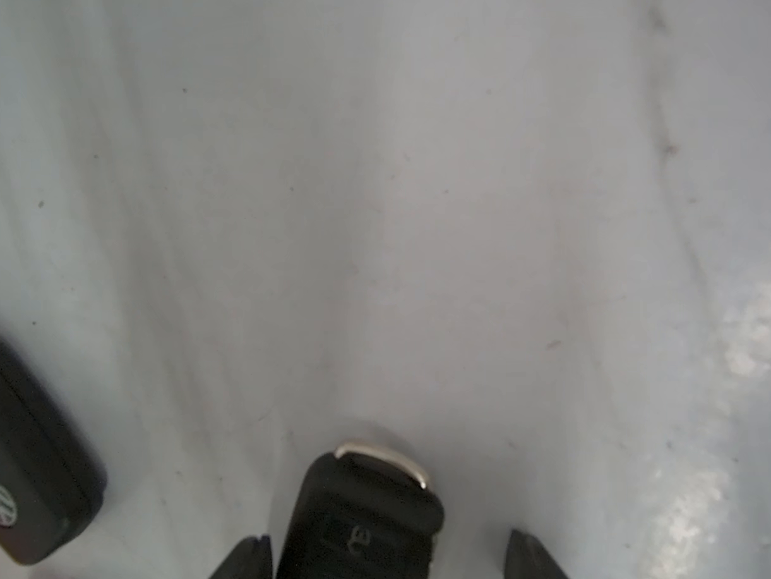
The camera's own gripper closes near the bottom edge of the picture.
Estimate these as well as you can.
Sideways, where's the buttoned car key at 352,577 compared to the fingertips (cm)?
Laterally, the buttoned car key at 352,577 lies away from the gripper tips by 0.8 cm left.
my fingertips and the black flip car key at 15,461, less than 5 cm apart? (Y/N)
N
Find the distance between the buttoned car key at 352,577 and the camera. Give it in cm.
From where the picture was taken, the buttoned car key at 352,577 is about 9.1 cm away.
